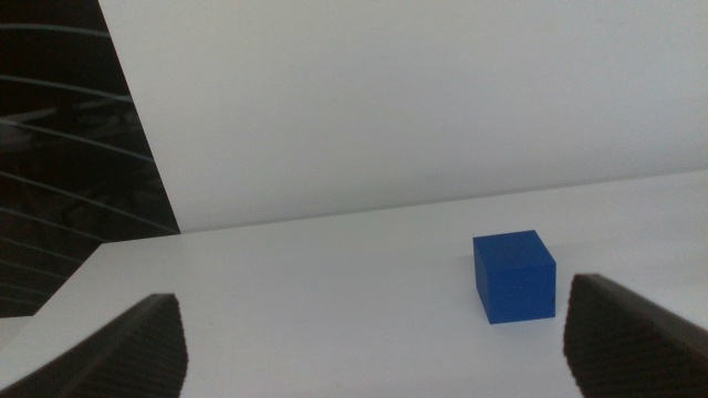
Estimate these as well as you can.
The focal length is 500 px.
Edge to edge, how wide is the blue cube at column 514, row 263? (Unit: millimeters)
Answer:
The blue cube at column 514, row 263: about 64 millimeters.
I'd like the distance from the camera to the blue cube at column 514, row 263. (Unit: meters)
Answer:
The depth is 0.371 meters.
